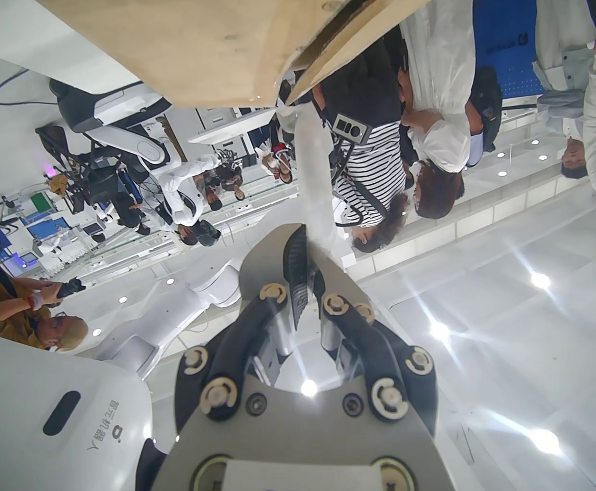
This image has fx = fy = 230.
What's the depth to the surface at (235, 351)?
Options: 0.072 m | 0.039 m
0.072 m
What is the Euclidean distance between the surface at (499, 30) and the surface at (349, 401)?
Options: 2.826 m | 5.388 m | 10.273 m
2.826 m
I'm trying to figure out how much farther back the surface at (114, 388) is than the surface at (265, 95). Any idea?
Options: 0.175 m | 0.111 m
0.111 m
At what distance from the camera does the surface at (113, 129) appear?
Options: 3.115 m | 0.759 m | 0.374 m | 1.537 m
1.537 m
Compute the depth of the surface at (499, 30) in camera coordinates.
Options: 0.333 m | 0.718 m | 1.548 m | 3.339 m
1.548 m
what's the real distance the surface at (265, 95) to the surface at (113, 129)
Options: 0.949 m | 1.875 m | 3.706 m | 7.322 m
1.875 m
